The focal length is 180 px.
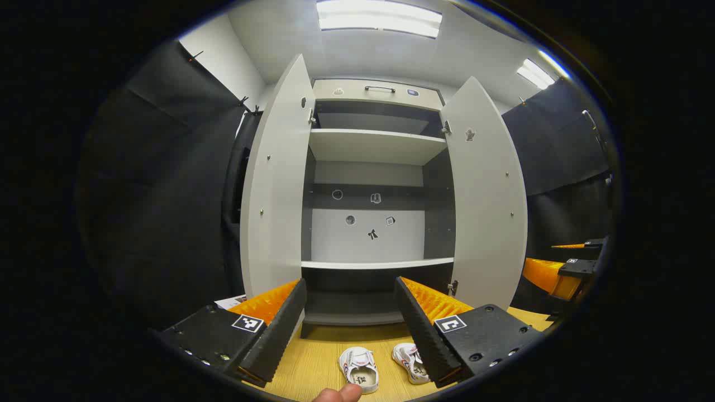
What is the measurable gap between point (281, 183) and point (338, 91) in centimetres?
47.0

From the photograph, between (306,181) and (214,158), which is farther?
(214,158)

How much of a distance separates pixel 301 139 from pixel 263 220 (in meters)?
0.28

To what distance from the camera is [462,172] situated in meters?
0.43

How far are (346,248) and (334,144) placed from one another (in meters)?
0.46

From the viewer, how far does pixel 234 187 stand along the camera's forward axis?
2.557ft

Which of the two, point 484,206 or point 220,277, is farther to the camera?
point 220,277

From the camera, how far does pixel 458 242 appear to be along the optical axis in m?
0.44

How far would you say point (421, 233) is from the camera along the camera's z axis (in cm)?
72.0

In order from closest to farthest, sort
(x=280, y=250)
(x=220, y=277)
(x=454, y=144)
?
(x=280, y=250)
(x=454, y=144)
(x=220, y=277)

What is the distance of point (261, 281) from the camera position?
215 millimetres

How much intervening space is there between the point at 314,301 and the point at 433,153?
73.9 cm

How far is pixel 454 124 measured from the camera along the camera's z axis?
1.451 feet

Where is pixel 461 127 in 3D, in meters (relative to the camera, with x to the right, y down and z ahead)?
(0.303, -0.245, 0.405)

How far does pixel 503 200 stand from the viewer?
10.80 inches

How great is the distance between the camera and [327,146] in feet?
1.98

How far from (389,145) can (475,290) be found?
0.57 m

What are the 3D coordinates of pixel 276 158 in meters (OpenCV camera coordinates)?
(-0.140, -0.088, 0.285)

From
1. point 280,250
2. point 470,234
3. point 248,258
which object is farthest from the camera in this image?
point 470,234

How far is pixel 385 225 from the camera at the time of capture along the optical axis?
0.72 meters

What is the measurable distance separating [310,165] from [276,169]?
1.089 feet

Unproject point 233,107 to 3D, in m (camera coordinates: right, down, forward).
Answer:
(-0.731, -0.643, 0.722)

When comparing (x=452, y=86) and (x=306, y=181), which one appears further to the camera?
(x=452, y=86)
